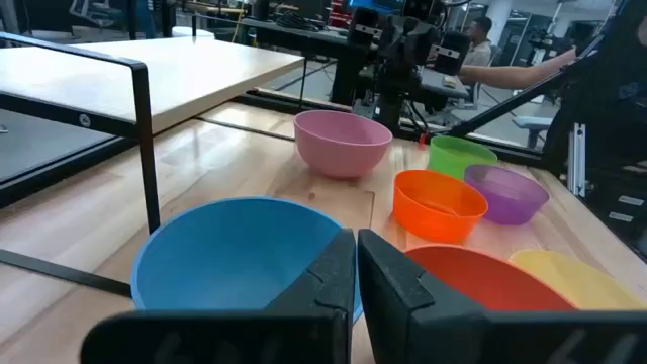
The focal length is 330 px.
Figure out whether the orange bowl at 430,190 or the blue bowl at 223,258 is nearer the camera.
The blue bowl.

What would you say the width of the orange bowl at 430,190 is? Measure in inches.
3.9 inches.

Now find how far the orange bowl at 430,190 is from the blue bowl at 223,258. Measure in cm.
30.9 centimetres.

